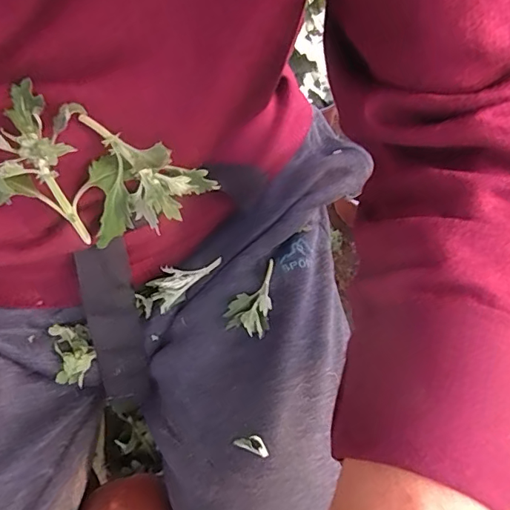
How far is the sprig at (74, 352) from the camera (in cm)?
32.5
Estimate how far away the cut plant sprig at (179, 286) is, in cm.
32.2
